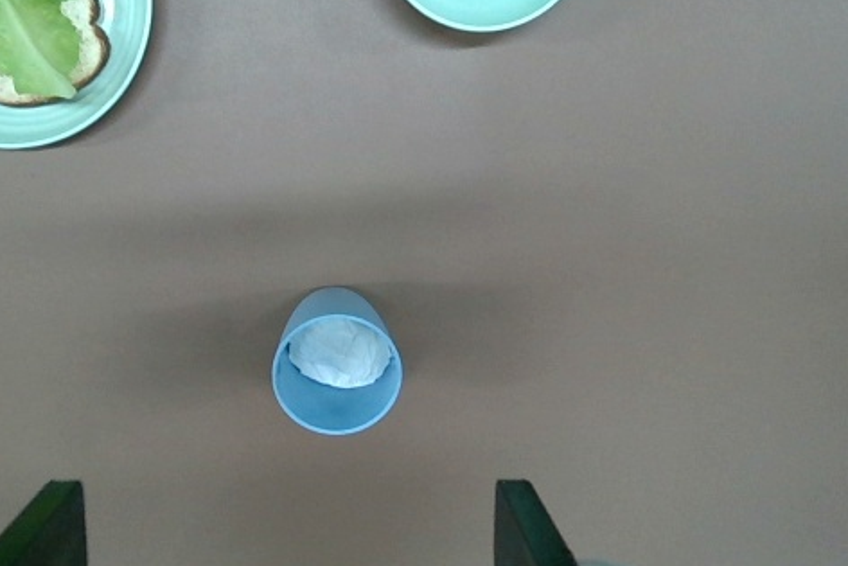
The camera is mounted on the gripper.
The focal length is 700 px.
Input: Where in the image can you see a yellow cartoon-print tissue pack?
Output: Yellow cartoon-print tissue pack not visible
